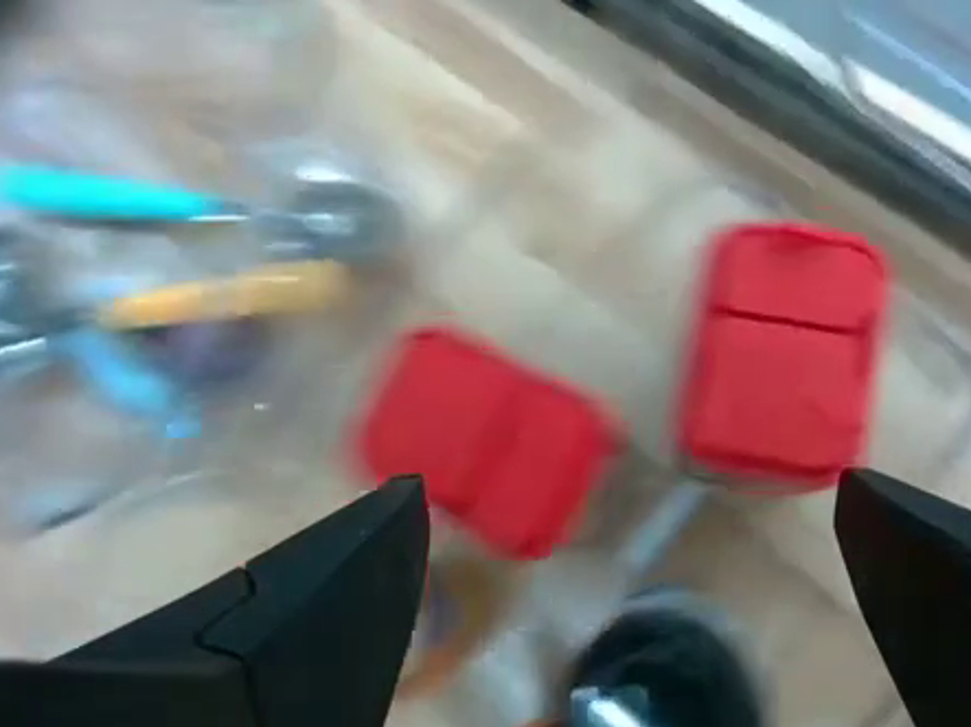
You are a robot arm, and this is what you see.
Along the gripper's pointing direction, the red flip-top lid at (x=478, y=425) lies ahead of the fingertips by 7 cm.
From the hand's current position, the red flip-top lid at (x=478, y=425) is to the left.
